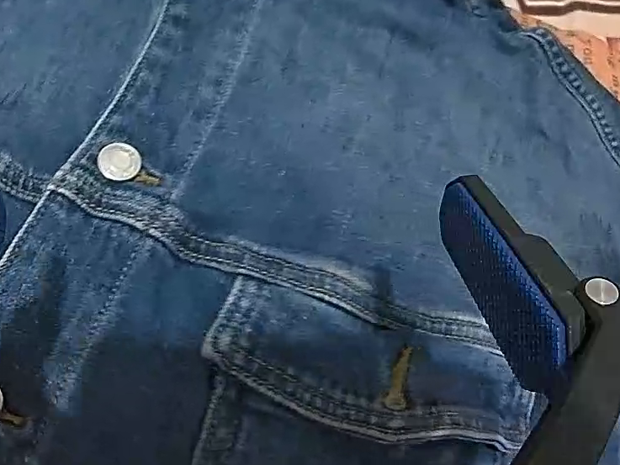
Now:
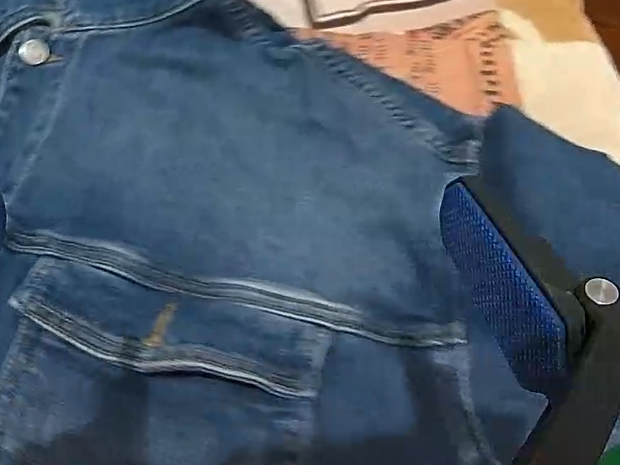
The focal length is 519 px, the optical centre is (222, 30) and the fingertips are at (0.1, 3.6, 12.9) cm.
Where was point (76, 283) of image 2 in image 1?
[289, 321]
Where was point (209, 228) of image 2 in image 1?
[435, 245]
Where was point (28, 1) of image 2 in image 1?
out of view
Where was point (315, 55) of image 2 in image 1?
[546, 48]
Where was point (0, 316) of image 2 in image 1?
[183, 370]
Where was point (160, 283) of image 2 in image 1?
[388, 319]
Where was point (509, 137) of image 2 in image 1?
out of view
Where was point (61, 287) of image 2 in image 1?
[271, 327]
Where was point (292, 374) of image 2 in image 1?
[513, 425]
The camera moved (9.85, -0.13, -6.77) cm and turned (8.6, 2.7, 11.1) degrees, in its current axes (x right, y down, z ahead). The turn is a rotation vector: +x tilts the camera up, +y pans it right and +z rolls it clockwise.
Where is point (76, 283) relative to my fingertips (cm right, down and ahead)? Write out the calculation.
In image 1: (289, 321)
Lens distortion: too large to triangulate
Estimated depth: about 20.2 cm
Right of the camera: about -6.4 cm
Down from the camera: about 11.1 cm
From the fingertips = (right, down, depth) - fingertips = (-6.4, 11.1, 20.2) - (0.1, 3.6, 12.9) = (-6.5, 7.5, 7.3) cm
If I closed now, would that point be between the fingertips? no
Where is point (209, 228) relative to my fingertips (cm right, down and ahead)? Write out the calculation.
In image 1: (435, 245)
Lens distortion: too large to triangulate
Estimated depth: about 23.2 cm
Right of the camera: about -0.6 cm
Down from the camera: about 9.4 cm
From the fingertips = (right, down, depth) - fingertips = (-0.6, 9.4, 23.2) - (0.1, 3.6, 12.9) = (-0.7, 5.8, 10.3) cm
If I closed now, would that point be between the fingertips? no
